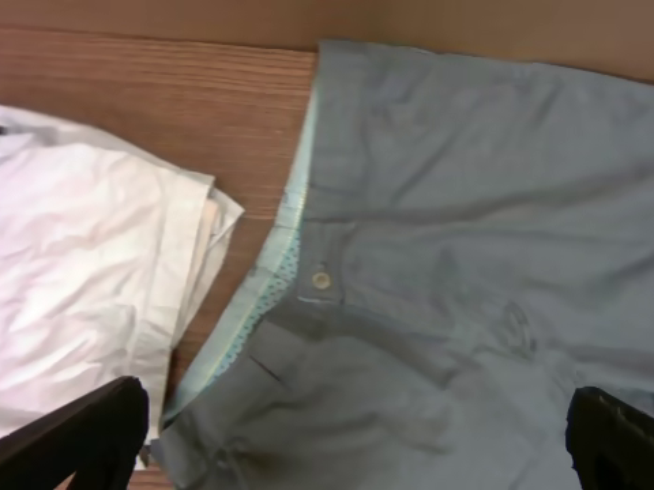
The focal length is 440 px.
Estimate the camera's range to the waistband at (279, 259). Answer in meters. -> 0.397 m
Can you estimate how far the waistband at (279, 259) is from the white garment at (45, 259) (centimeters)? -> 18.2 cm
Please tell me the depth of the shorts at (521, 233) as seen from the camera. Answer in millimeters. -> 387 mm
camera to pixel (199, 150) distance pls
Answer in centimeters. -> 41.7 cm
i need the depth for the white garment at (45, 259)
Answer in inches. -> 14.1 in
